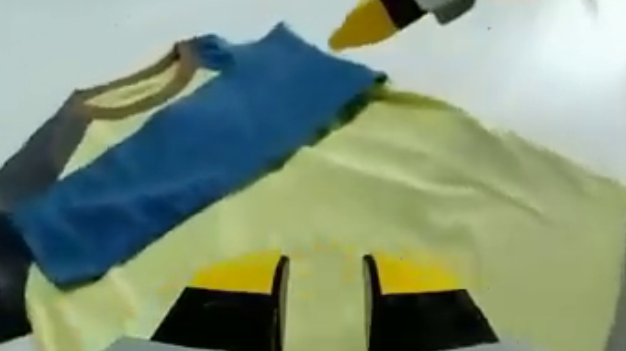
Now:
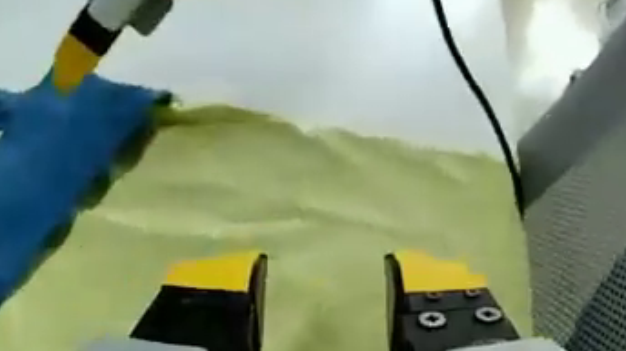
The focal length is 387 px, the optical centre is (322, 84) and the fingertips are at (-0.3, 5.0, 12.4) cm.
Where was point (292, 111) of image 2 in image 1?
[477, 112]
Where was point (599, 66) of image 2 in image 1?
out of view
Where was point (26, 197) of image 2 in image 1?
[245, 126]
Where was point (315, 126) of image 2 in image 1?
[496, 127]
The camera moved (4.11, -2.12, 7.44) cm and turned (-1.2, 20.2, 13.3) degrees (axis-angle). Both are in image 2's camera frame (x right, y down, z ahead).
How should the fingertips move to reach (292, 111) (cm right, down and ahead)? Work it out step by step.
Same point in image 1: (477, 112)
Lens distortion: too large to triangulate
Estimated depth ≈ 27.8 cm
Right of the camera = (x - centre x) · depth / focal length = (292 - 322) · 27.8 / 387 = -2.2 cm
Down from the camera = (y - centre y) · depth / focal length = (111 - 84) · 27.8 / 387 = 1.9 cm
Offset = (right, down, depth) - fingertips = (-2.2, 1.9, 27.8) - (-0.3, 5.0, 12.4) = (-1.9, -3.1, 15.4) cm
Would the fingertips close on that exact spot? no
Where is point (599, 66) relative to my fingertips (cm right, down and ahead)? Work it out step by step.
Same point in image 1: out of view, so can't triangulate
Estimated depth ≈ 20.3 cm
Right of the camera ≈ 18.0 cm
Down from the camera ≈ -1.2 cm
Offset = (right, down, depth) - fingertips = (18.0, -1.2, 20.3) - (-0.3, 5.0, 12.4) = (18.3, -6.2, 7.9) cm
Would the fingertips close on that exact spot? no
